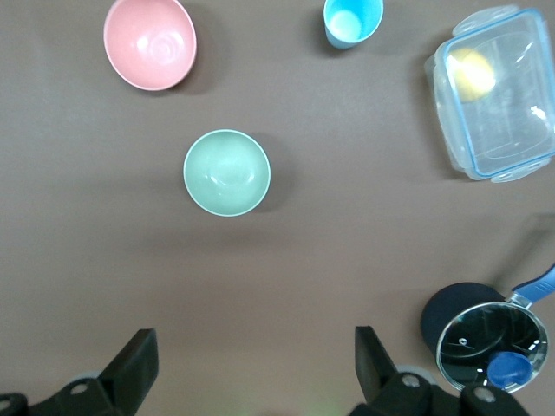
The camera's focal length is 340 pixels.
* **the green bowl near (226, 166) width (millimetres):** 138
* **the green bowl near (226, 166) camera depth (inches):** 22.1
